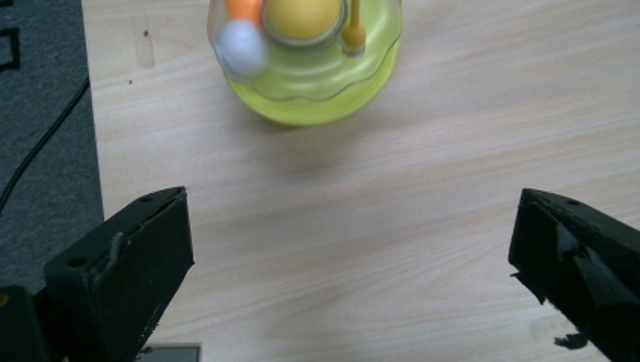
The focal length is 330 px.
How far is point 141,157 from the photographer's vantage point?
0.180 m

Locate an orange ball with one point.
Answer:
[243,8]

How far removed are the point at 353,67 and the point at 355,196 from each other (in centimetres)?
7.3

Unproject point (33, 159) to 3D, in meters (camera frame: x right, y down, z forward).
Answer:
(-0.702, -0.054, 0.797)

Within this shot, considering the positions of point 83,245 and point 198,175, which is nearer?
point 83,245

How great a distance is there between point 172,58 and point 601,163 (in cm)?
26.6

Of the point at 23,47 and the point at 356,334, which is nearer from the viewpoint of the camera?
the point at 356,334

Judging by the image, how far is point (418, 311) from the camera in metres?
0.174

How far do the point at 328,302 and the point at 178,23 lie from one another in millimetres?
185

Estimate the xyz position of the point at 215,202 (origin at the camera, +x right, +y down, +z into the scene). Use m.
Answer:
(-0.057, 0.012, 0.178)

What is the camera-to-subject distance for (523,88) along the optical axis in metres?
0.204

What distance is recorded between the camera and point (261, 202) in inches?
7.07

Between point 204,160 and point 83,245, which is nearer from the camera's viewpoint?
point 83,245

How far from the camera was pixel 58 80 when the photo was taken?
0.841m

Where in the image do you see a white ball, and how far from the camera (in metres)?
(240, 46), 0.141 metres

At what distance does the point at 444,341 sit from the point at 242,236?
0.121 m

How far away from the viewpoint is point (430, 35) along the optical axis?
0.207m

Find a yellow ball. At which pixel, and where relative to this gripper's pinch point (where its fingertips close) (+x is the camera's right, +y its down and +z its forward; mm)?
[302, 17], offset (-17, -74, 19)

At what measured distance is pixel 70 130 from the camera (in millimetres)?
817

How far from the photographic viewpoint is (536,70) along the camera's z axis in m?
0.208
